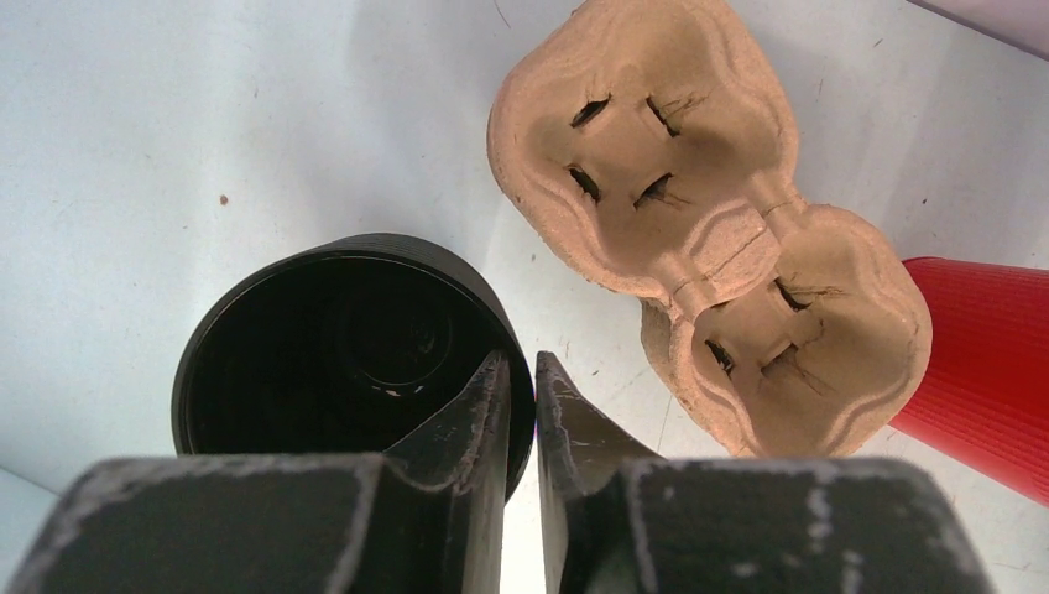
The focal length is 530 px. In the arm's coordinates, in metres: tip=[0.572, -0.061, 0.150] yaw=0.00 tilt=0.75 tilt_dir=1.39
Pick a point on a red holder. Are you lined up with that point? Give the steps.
Red holder: pixel (974, 413)
Going straight down, the gripper lands at: (483, 297)
Gap right in the image ≈ 0.217 m
Gap up in the image ≈ -0.049 m
Image right, in the arm's axes = (cos(yaw), sin(yaw)) = (cos(0.00), sin(0.00)) = (1.000, 0.000)
Image up, in the arm's axes = (-sin(yaw), cos(yaw)) = (0.000, 1.000)
Move = gap right × image right + gap up × image up = 0.217 × (1.000, 0.000) + (-0.049) × (0.000, 1.000) = (0.217, -0.049) m
Target = tip + move = (0.572, -0.061) + (0.217, -0.049) = (0.789, -0.110) m
Length of the move = √(0.217² + (-0.049)²) = 0.222 m
Lined up (within 0.02 m)? 0.222 ≥ 0.02, so no
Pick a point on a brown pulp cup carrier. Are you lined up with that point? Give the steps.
Brown pulp cup carrier: pixel (642, 133)
Going straight down, the gripper lands at: (483, 297)
Gap right in the image ≈ 0.069 m
Gap up in the image ≈ 0.079 m
Image right, in the arm's axes = (cos(yaw), sin(yaw)) = (cos(0.00), sin(0.00)) = (1.000, 0.000)
Image up, in the arm's axes = (-sin(yaw), cos(yaw)) = (0.000, 1.000)
Move = gap right × image right + gap up × image up = 0.069 × (1.000, 0.000) + 0.079 × (0.000, 1.000) = (0.069, 0.079) m
Target = tip + move = (0.572, -0.061) + (0.069, 0.079) = (0.641, 0.018) m
Length of the move = √(0.069² + 0.079²) = 0.105 m
Lined up (within 0.02 m)? 0.105 ≥ 0.02, so no
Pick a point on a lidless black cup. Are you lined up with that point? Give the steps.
Lidless black cup: pixel (348, 339)
Going straight down, the gripper lands at: (483, 297)
Gap right in the image ≈ -0.060 m
Gap up in the image ≈ -0.008 m
Image right, in the arm's axes = (cos(yaw), sin(yaw)) = (cos(0.00), sin(0.00)) = (1.000, 0.000)
Image up, in the arm's axes = (-sin(yaw), cos(yaw)) = (0.000, 1.000)
Move = gap right × image right + gap up × image up = -0.060 × (1.000, 0.000) + (-0.008) × (0.000, 1.000) = (-0.060, -0.008) m
Target = tip + move = (0.572, -0.061) + (-0.060, -0.008) = (0.512, -0.069) m
Length of the move = √((-0.060)² + (-0.008)²) = 0.061 m
Lined up (within 0.02 m)? 0.061 ≥ 0.02, so no
